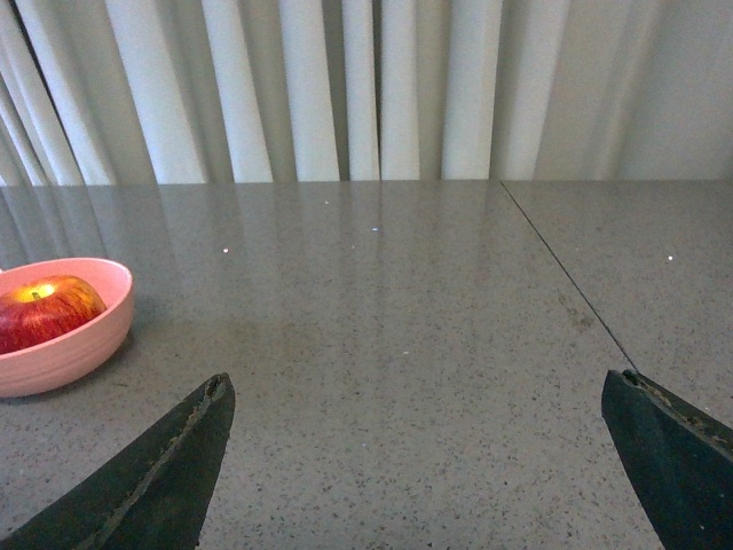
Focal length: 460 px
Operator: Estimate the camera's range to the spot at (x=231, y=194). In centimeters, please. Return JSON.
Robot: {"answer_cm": 67.5}
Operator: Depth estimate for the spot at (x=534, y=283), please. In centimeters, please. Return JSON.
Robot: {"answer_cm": 44.4}
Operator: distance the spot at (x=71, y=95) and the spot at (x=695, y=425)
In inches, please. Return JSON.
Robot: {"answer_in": 31.9}
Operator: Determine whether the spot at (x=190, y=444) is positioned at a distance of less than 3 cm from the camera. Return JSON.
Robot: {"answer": false}
